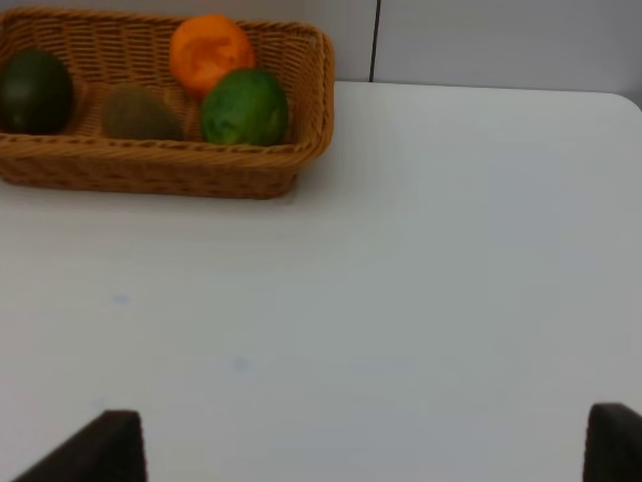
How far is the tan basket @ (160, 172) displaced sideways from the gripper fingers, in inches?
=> My estimate is 5.2 in to the left.
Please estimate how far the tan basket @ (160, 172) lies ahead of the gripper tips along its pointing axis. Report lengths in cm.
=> Around 39.9 cm to go.
